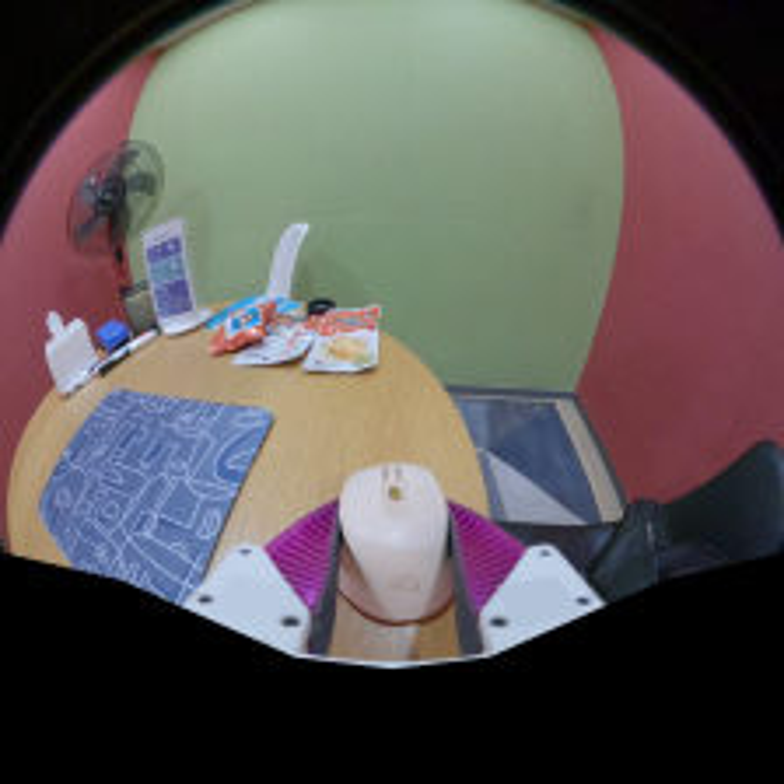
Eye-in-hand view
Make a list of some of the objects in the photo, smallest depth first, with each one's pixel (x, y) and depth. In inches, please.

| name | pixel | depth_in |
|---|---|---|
| white sign stand | [166, 260] | 14.4 |
| orange blue snack bag | [246, 327] | 14.8 |
| white chair | [281, 271] | 32.4 |

